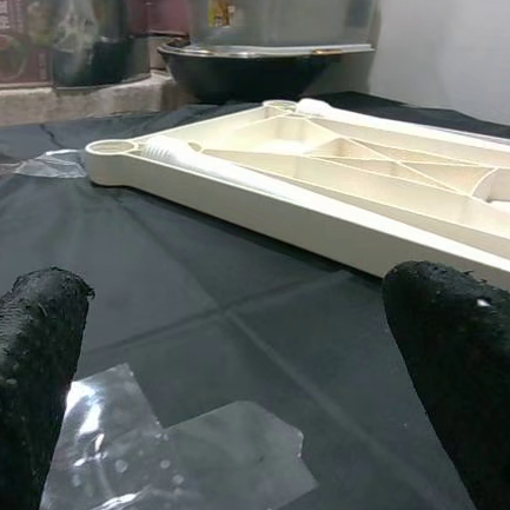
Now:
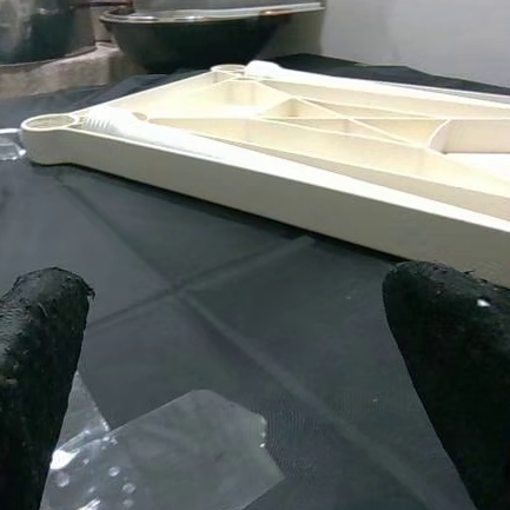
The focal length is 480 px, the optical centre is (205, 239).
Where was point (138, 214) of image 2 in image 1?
[189, 238]
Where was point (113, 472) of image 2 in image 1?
[164, 465]
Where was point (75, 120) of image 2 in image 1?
[135, 147]
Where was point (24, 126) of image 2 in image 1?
[87, 149]
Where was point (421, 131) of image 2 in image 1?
[466, 178]
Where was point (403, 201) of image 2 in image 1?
[442, 244]
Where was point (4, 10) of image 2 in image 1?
[70, 37]
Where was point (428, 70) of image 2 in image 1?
[476, 114]
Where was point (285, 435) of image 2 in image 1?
[320, 448]
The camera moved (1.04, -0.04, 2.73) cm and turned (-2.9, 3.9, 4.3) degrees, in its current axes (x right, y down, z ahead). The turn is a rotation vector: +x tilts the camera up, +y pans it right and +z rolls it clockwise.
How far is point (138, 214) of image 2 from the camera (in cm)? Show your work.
Same point in image 1: (189, 238)
Lens distortion: small
With the camera's turn undone = (189, 238) rotated by (2.9, -3.9, -4.3) degrees = (155, 216)
Disparity in x = 155 - 138 = 17 px
Pixels from centre = 155 - 205 = -50 px
Depth = (focal length × move right - pixels from centre × move ahead) / disparity = (480 × 1.04 - (-50) × 2.73) / 17 = (499.2 - (-136.5)) / 17 = 635.7 / 17 = 37.4 cm
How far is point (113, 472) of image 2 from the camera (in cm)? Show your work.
Same point in image 1: (164, 465)
Lens distortion: small
With the camera's turn undone = (164, 465) rotated by (2.9, -3.9, -4.3) degrees = (148, 441)
Disparity in x = 148 - 113 = 35 px
Pixels from centre = 148 - 205 = -57 px
Depth = (focal length × move right - pixels from centre × move ahead) / disparity = (480 × 1.04 - (-57) × 2.73) / 35 = (499.2 - (-155.61)) / 35 = 654.81 / 35 = 18.7 cm
